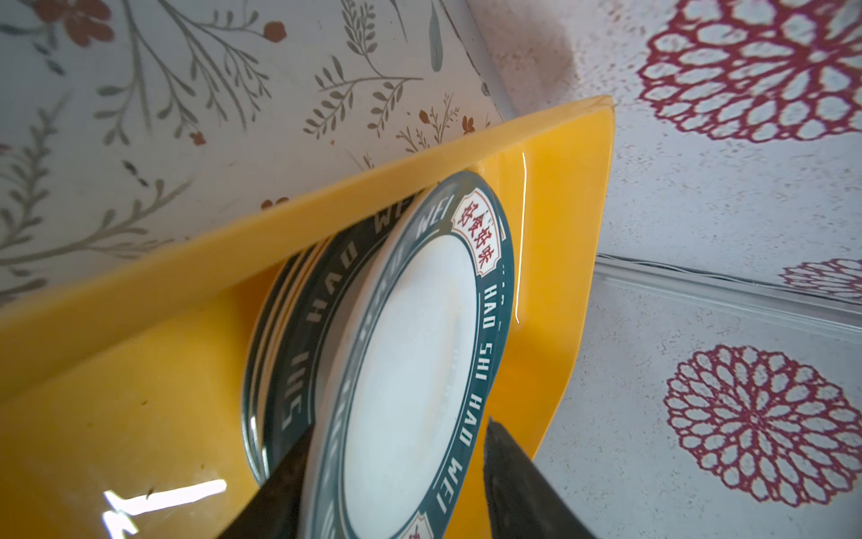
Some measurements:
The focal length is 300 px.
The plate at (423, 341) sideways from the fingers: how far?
Approximately 1.1 cm right.
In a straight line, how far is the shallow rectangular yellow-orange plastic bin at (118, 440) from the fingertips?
9.1 cm.
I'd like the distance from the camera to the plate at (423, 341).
That's 15.6 cm.
